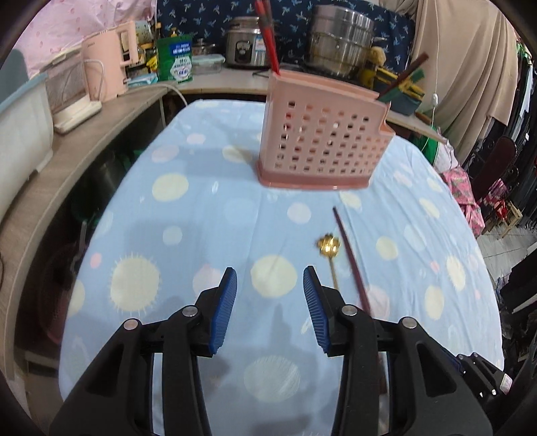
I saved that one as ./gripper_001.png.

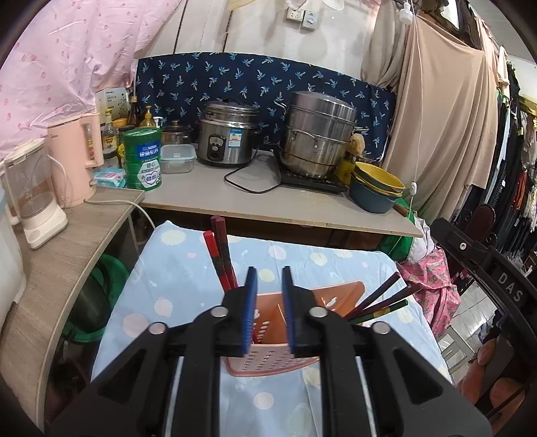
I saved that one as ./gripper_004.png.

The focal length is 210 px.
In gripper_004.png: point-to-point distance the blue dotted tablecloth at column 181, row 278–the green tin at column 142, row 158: 38.2 centimeters
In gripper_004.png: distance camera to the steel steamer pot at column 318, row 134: 68.3 centimeters
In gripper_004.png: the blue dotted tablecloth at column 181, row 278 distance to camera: 36.5 centimeters
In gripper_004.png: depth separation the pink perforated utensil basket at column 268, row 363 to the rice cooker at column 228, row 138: 52.6 centimeters
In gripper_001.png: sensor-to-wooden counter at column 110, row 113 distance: 33.3 centimeters
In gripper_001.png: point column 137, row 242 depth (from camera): 20.0 centimeters
